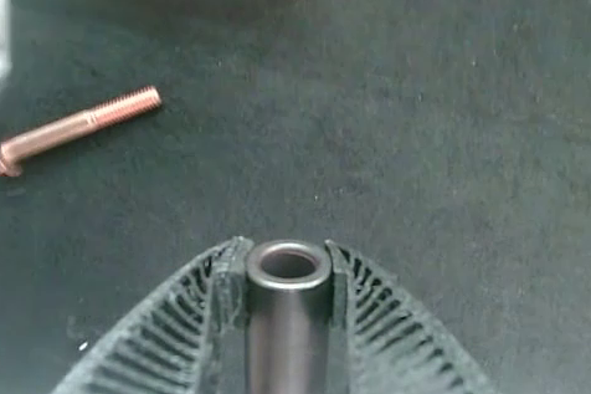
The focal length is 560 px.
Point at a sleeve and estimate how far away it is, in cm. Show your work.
Pixel: (286, 313)
Edges: (246, 330), (328, 330)
Apparent size = 328 - 246 = 82 px
Physical size: about 1.8 cm
Depth = focal length * physical size / apparent size = 560 * 1.8 / 82 = 12.3 cm
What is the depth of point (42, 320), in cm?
23.4
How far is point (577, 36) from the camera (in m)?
0.247
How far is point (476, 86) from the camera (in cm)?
24.5
